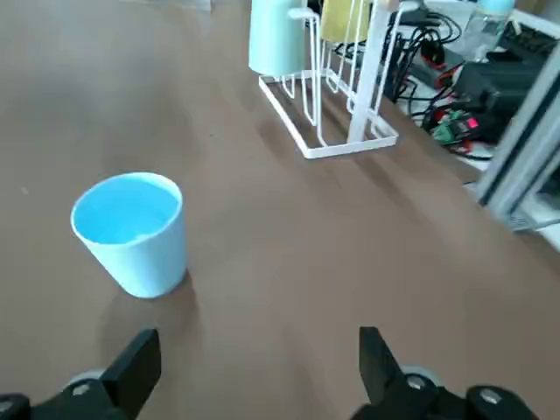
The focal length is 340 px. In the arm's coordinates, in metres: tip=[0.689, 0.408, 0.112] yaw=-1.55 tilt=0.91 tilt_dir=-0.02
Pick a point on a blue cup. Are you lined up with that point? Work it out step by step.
Blue cup: at (140, 254)
Spot straight below the gripper: (261, 402)
Gap right in the picture ≈ -0.089 m
Gap up in the picture ≈ 0.077 m
Picture right, in the arm's axes = (cos(yaw), sin(yaw)) = (cos(-1.55), sin(-1.55)) = (0.021, -1.000)
Picture up, in the arm's axes = (-sin(yaw), cos(yaw)) = (1.000, 0.021)
Move = gap right × picture right + gap up × picture up = -0.089 × (0.021, -1.000) + 0.077 × (1.000, 0.021) = (0.075, 0.091) m
Target = tip + move = (0.689, 0.408) + (0.075, 0.091) = (0.764, 0.499) m
Distance to move = √(0.075² + 0.091²) = 0.118 m
Lined up (within 0.02 m)? 0.118 ≥ 0.02, so no
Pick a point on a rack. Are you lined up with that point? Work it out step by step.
Rack: at (350, 149)
Spot straight below the gripper: (261, 402)
Gap right in the picture ≈ 0.103 m
Gap up in the picture ≈ 0.296 m
Picture right, in the arm's axes = (cos(yaw), sin(yaw)) = (cos(-1.55), sin(-1.55)) = (0.021, -1.000)
Picture up, in the arm's axes = (-sin(yaw), cos(yaw)) = (1.000, 0.021)
Move = gap right × picture right + gap up × picture up = 0.103 × (0.021, -1.000) + 0.296 × (1.000, 0.021) = (0.298, -0.097) m
Target = tip + move = (0.689, 0.408) + (0.298, -0.097) = (0.987, 0.311) m
Distance to move = √(0.298² + (-0.097)²) = 0.313 m
Lined up (within 0.02 m)? 0.313 ≥ 0.02, so no
